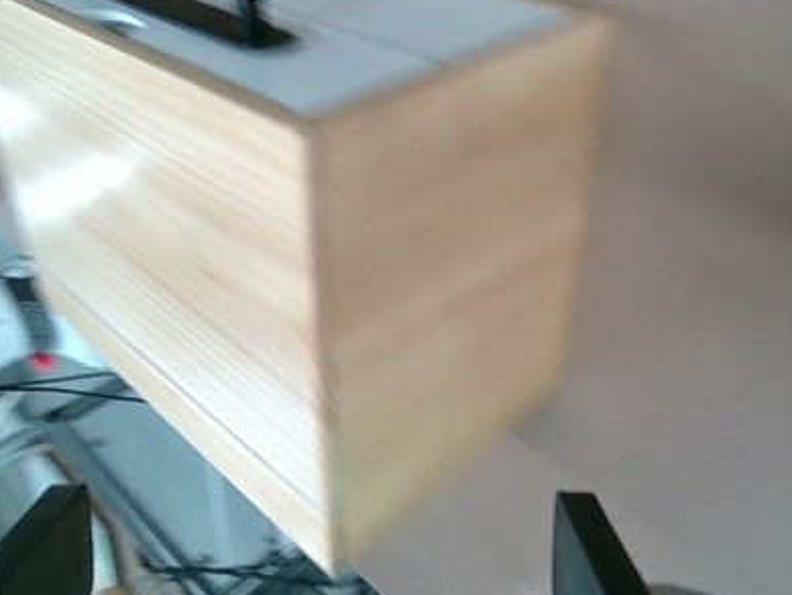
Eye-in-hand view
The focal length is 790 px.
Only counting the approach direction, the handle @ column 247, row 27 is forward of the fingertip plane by 20.9 cm.
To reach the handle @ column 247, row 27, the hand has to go left.
